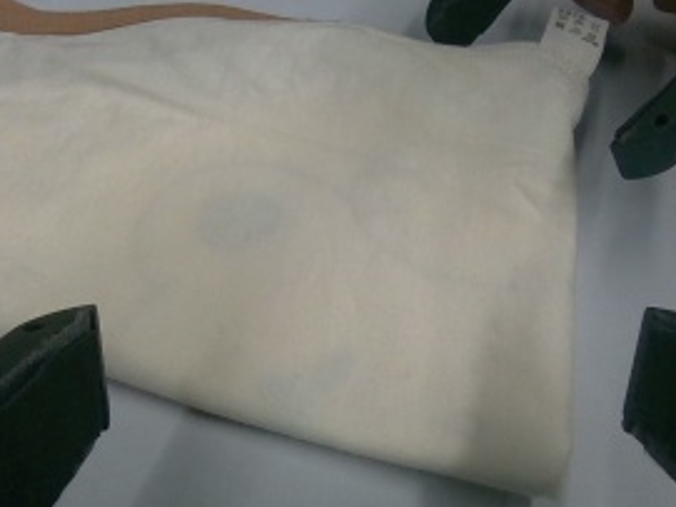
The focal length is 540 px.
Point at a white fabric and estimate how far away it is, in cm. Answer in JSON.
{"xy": [285, 186], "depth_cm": 15.6}
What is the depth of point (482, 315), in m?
0.134
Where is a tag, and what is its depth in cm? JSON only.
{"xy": [574, 33], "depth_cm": 17.0}
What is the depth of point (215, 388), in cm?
11.9
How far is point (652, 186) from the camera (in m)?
0.181
